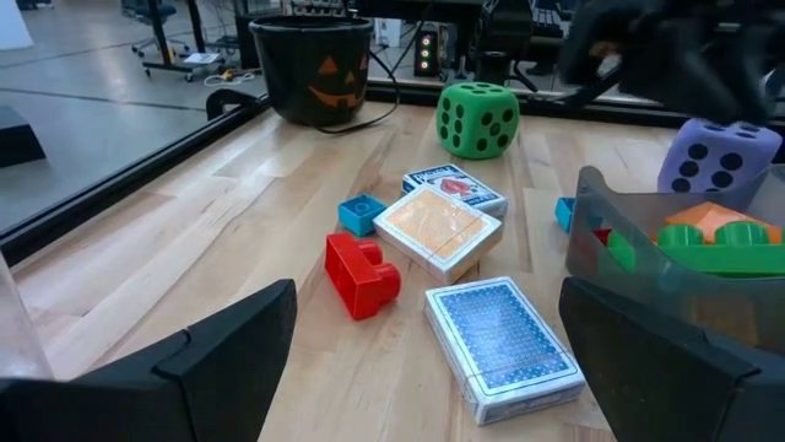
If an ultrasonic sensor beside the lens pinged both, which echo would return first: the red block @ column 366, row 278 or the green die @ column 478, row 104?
the red block
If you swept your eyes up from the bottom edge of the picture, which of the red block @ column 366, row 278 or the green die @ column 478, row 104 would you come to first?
the red block
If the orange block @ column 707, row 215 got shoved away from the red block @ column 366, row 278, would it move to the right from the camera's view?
yes
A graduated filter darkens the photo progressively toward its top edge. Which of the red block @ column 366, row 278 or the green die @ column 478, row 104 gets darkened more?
the green die
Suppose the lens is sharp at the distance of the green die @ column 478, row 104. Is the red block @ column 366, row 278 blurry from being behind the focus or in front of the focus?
in front of the focus
